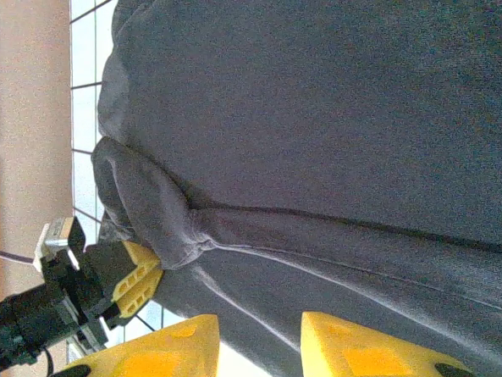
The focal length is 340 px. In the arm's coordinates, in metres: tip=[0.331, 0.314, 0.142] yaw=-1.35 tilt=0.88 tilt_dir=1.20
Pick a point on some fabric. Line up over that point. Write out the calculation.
Fabric: pixel (338, 110)
Spot straight below the gripper: (421, 264)
Error right in the image: about -0.048 m
Error up in the image: about 0.092 m
Image right, in the arm's axes = (cos(yaw), sin(yaw)) = (cos(-1.35), sin(-1.35)) = (0.219, -0.976)
Image up, in the arm's axes = (-sin(yaw), cos(yaw)) = (0.976, 0.219)
Move = error right * image right + error up * image up = -0.048 * (0.219, -0.976) + 0.092 * (0.976, 0.219) = (0.079, 0.067) m
Target = tip + move = (0.331, 0.314) + (0.079, 0.067) = (0.410, 0.381) m
Distance to move = sqrt(0.079^2 + 0.067^2) = 0.104 m
Lined up before the move (within 0.02 m)? 0.104 >= 0.02, so no
